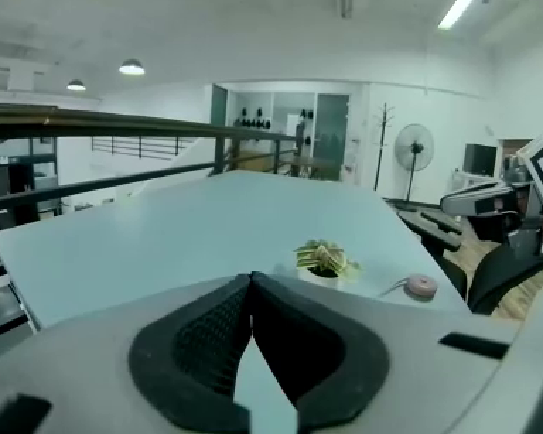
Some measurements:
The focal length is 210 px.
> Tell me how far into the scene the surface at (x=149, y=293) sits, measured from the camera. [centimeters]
~25.1 cm.
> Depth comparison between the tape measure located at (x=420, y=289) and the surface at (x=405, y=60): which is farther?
The surface at (x=405, y=60).
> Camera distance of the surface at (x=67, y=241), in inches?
~11.6 in.
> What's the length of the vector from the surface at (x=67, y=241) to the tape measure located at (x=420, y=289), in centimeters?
~60.1 cm.
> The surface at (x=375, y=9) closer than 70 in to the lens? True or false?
False.
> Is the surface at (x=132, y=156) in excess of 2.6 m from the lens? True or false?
True.
